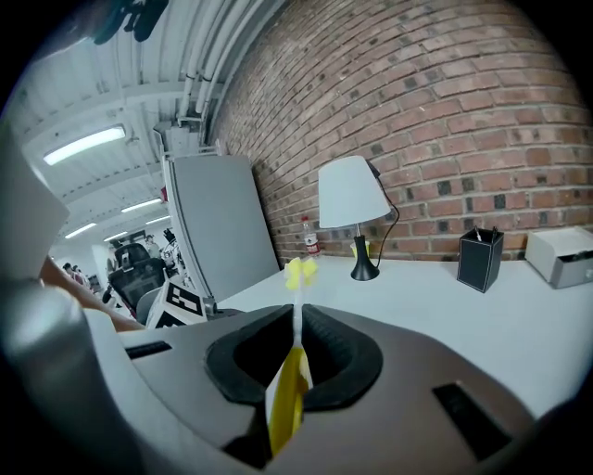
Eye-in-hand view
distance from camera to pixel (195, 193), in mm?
Around 679 millimeters

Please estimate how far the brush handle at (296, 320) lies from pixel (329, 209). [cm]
Around 31 centimeters

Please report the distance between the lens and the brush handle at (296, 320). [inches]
Around 4 inches

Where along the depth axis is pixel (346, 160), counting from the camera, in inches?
Around 13 inches

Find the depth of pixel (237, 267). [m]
Around 0.83 meters

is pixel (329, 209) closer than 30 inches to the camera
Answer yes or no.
Yes

